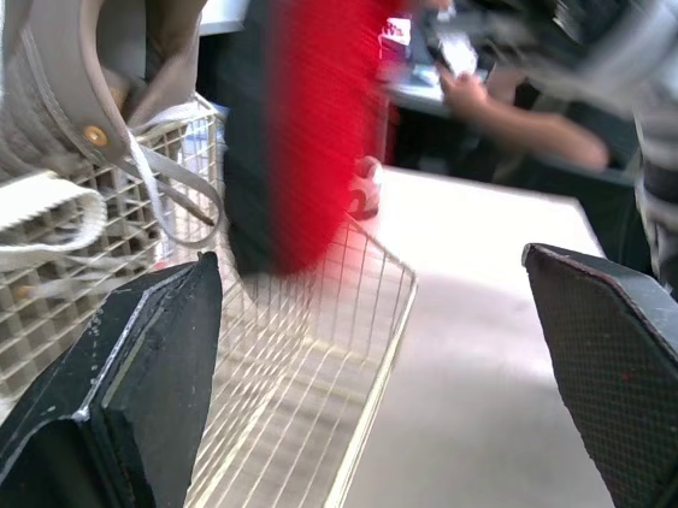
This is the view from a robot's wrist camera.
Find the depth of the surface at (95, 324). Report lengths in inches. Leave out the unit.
2.6
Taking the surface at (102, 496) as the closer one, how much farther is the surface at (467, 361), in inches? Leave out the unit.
12.3
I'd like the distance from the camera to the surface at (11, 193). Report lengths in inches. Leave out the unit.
5.8
